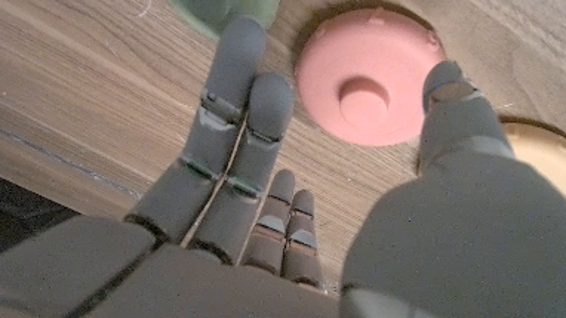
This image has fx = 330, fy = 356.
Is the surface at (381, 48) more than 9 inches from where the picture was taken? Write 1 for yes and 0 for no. 0
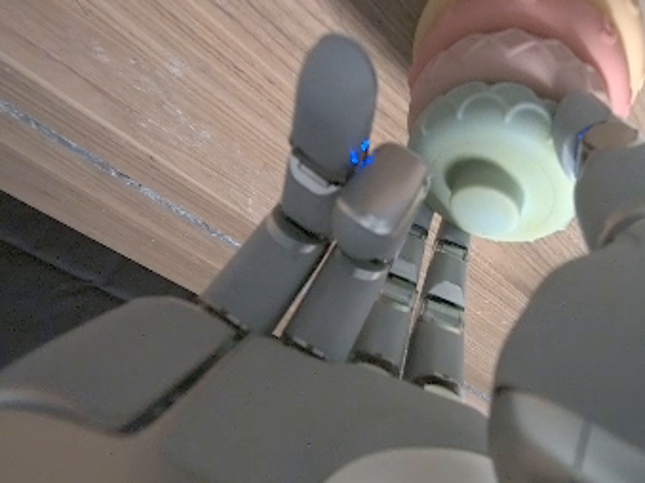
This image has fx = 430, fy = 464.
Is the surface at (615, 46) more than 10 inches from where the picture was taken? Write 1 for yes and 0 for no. 0
